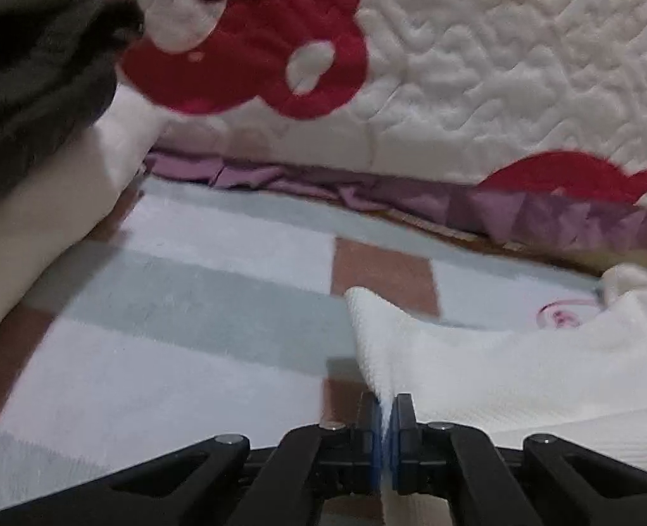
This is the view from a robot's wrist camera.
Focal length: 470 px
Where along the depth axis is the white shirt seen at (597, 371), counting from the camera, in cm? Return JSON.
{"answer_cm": 23.6}
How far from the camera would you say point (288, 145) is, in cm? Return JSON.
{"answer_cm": 34.6}
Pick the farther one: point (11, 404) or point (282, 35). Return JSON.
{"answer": "point (282, 35)"}
